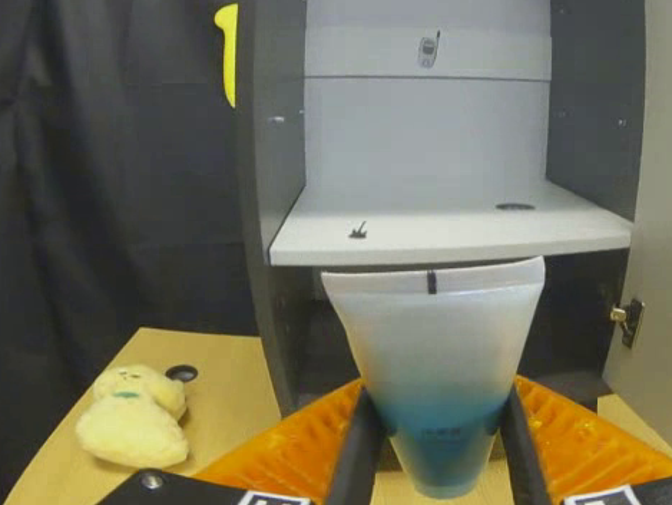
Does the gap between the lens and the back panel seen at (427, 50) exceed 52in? no
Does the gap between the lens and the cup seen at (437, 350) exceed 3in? yes
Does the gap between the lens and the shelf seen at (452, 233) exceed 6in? yes
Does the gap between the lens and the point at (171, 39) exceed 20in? yes
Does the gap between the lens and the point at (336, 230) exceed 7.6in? yes
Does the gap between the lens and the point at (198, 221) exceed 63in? no
